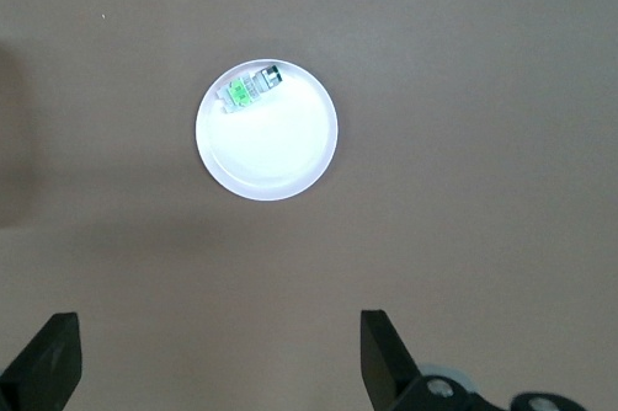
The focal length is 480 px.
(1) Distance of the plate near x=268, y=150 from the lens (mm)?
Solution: 639 millimetres
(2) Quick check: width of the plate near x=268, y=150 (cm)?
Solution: 18.6 centimetres
